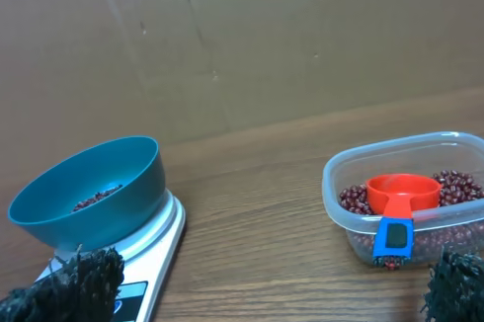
Query: Do I correct left or right to get aligned with the scoop at x=404, y=199?
Result: It's right for the scoop at x=404, y=199.
Query: Do I correct left or right to get aligned with the blue bowl at x=119, y=162?
Result: It's left for the blue bowl at x=119, y=162.
Query: Do I correct left or right to get aligned with the white scale at x=147, y=248?
Result: It's left for the white scale at x=147, y=248.
Query: How far should I advance the hand so its fingertips are level with the scoop at x=404, y=199?
Result: Roughly 5.8 inches ahead of the tips.
Query: How far to go forward till I'm level with the white scale at x=147, y=248?
Result: I'd say 8.0 inches.
